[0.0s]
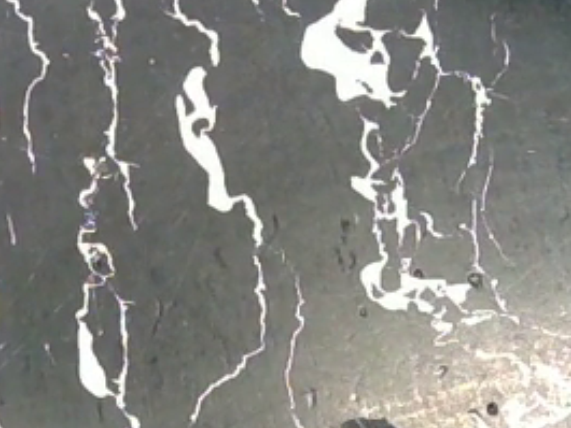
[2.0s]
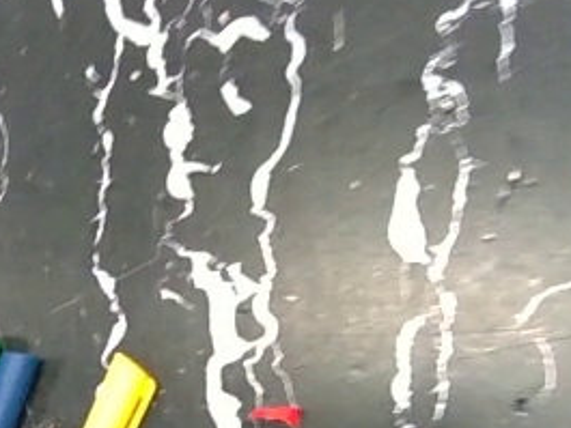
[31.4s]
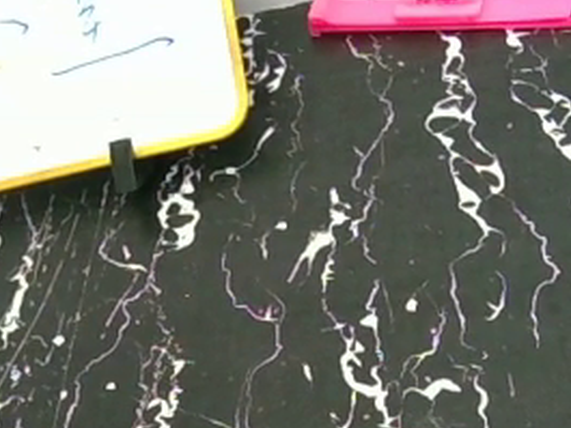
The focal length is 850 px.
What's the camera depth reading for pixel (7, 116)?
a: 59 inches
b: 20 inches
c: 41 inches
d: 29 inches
b
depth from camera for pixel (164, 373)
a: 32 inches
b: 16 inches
b
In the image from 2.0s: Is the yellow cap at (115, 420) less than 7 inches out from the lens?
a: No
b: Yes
a
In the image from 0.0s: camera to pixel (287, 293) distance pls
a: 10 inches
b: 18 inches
a
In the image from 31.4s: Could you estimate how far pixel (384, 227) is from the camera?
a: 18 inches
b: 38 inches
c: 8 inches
a
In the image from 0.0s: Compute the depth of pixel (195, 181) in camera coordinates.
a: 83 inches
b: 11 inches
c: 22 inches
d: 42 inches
b
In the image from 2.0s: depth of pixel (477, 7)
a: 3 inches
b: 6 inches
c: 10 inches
c
